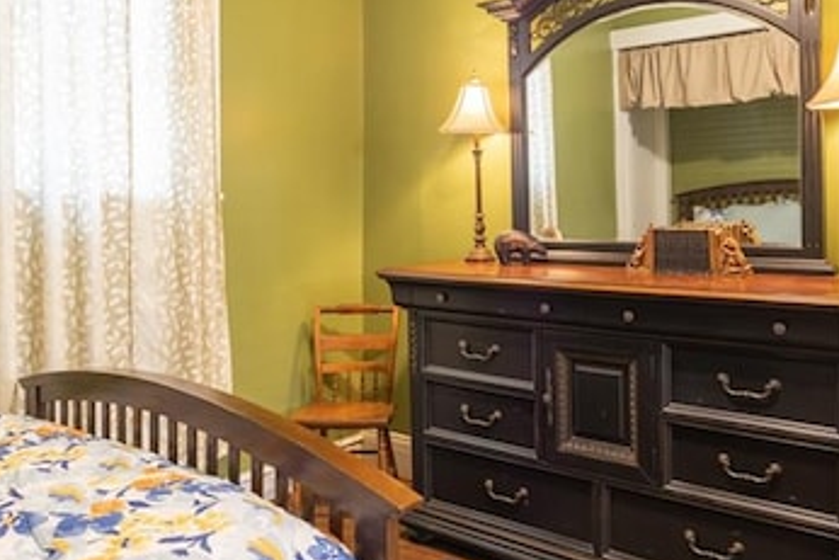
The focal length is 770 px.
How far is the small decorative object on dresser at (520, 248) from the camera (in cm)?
281.2
